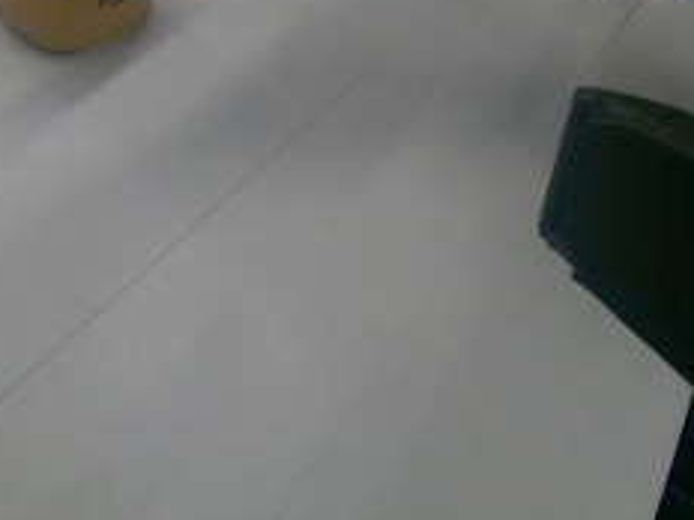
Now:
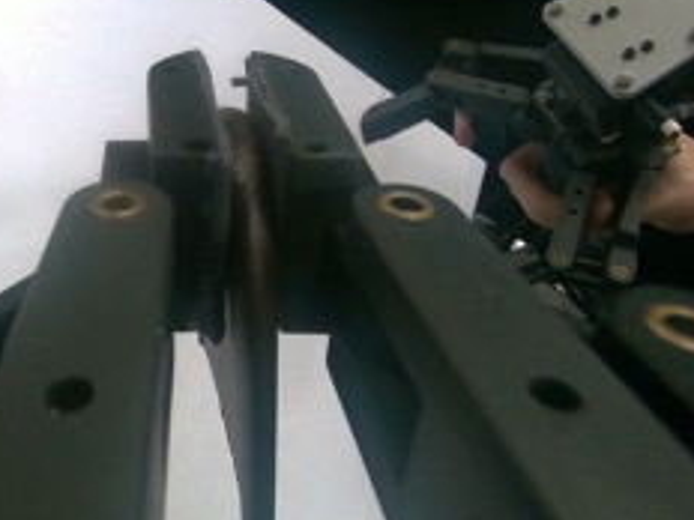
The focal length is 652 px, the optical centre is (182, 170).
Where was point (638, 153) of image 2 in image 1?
out of view
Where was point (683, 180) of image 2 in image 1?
out of view
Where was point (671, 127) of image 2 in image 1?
out of view
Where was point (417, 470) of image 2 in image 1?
on the gripper
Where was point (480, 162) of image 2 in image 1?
out of view
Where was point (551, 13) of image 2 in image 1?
out of view
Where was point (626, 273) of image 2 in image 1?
out of view
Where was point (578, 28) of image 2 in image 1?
out of view
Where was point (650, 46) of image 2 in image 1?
out of view
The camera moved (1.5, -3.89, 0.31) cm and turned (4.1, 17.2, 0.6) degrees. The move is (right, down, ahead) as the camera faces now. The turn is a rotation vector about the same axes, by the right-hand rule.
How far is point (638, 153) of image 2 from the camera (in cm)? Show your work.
In image 1: out of view, so can't triangulate
Estimated depth: about 28.1 cm
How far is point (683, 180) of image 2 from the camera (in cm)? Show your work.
In image 1: out of view, so can't triangulate
Estimated depth: about 29.8 cm
